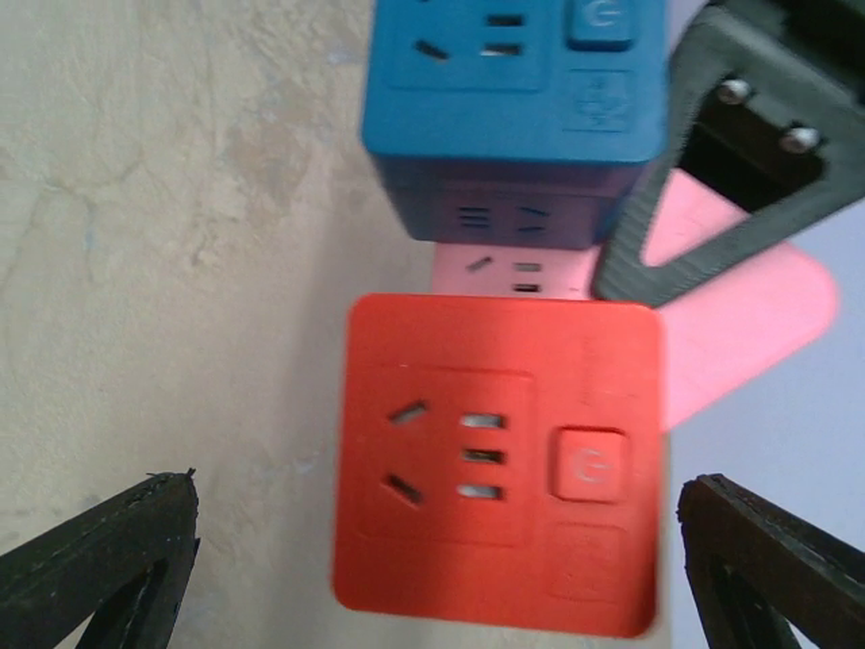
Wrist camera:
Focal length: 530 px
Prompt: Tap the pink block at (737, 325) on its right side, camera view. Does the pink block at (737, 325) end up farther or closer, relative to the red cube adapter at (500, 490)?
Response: Closer

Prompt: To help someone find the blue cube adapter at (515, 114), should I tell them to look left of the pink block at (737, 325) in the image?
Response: Yes

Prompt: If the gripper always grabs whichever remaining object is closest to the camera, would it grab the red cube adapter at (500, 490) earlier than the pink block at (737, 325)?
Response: Yes

